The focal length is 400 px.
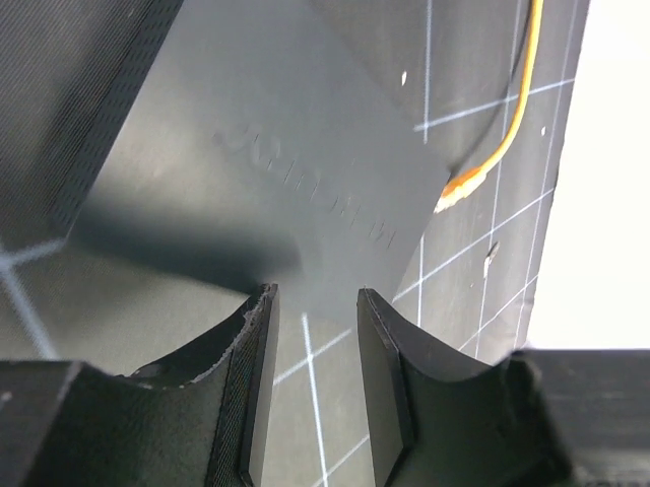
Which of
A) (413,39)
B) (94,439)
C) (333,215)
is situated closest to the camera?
(94,439)

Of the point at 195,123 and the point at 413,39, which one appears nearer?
the point at 195,123

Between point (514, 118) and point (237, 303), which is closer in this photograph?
point (237, 303)

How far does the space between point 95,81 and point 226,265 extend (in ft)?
0.223

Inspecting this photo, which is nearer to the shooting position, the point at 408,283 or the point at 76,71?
the point at 76,71

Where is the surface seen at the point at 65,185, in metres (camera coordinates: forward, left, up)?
(0.118, 0.078, 0.018)

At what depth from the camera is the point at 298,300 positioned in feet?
0.544

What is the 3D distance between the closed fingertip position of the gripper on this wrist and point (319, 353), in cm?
9.0

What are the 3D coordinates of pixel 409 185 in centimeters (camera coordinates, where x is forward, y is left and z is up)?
(19.6, -4.1, 3.0)

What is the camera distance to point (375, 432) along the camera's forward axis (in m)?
0.103

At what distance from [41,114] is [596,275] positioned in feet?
1.833

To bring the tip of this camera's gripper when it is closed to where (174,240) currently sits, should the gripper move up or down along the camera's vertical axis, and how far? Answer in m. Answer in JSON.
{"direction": "up", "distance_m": 0.020}

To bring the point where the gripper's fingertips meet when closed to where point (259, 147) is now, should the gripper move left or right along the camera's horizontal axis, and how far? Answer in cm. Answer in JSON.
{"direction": "left", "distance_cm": 1.9}

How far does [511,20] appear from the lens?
266 millimetres

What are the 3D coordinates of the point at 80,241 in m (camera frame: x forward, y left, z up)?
(0.104, 0.064, 0.001)

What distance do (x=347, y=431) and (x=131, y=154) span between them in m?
0.239

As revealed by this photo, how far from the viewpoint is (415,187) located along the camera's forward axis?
201mm

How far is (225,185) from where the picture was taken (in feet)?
0.418

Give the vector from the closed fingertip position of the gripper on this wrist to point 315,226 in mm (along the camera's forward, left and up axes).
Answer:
(11, 1, 26)

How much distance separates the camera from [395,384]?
7.5 cm

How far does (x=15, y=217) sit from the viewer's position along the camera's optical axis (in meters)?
0.113

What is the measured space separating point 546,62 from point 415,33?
0.182 m

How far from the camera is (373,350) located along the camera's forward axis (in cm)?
10.3

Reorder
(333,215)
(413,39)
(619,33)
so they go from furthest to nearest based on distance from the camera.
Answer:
(619,33), (413,39), (333,215)

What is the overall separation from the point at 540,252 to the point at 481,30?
29.2cm

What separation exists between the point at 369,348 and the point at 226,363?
0.154 ft

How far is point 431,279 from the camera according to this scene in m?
0.293
